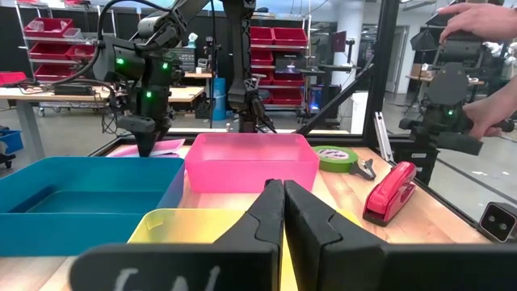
### Does the red stapler seen at (390, 195) appear on the right-hand side relative to the gripper? (yes/no)
Yes

### How far forward along the approach axis does the red stapler seen at (390, 195) sit relative to the gripper's fingertips? Report lengths in centimetres.
Approximately 26.8 centimeters

